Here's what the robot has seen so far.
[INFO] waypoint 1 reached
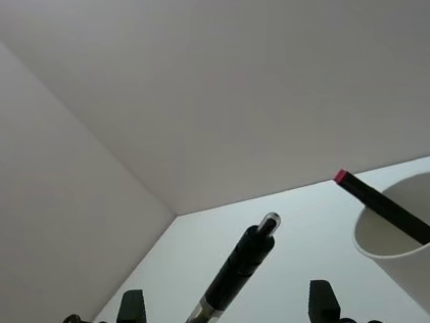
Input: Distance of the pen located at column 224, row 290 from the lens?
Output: 16.9 cm.
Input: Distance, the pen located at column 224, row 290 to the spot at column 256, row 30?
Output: 42.6 cm.
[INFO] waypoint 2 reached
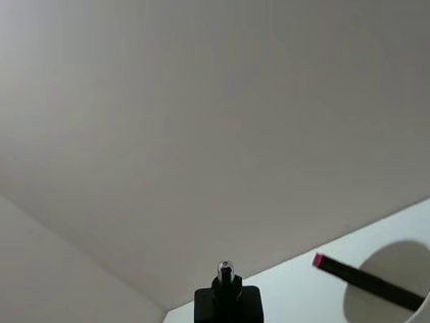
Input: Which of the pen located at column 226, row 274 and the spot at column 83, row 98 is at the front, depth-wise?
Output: The pen located at column 226, row 274.
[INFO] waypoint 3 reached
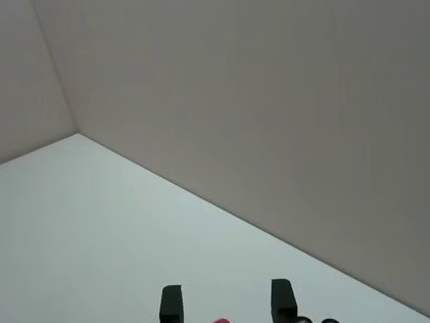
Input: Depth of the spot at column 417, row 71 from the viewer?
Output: 28.1 cm.
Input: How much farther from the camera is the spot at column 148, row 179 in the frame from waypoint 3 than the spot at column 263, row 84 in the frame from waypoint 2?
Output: 16.5 cm.
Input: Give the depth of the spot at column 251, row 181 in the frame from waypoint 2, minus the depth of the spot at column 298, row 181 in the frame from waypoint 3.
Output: 18.3 cm.
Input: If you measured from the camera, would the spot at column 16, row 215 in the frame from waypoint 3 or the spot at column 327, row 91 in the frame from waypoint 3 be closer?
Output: The spot at column 327, row 91 in the frame from waypoint 3.
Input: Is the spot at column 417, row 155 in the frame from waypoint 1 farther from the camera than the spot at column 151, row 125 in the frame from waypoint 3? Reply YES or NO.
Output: NO.
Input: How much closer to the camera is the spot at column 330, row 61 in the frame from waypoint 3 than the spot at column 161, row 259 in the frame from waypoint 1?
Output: 53.7 cm.
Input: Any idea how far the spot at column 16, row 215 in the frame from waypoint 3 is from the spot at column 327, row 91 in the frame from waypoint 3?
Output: 52.1 cm.
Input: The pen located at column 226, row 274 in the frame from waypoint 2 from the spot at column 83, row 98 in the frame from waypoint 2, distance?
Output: 51.0 cm.
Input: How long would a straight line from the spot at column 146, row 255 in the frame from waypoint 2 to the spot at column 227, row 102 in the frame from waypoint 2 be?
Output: 48.2 cm.
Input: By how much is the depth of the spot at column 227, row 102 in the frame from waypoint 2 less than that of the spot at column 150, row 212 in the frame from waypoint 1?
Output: 46.2 cm.
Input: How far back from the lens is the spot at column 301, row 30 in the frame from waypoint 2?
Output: 42.9 cm.
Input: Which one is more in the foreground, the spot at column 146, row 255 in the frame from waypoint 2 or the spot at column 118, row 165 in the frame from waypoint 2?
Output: The spot at column 118, row 165 in the frame from waypoint 2.
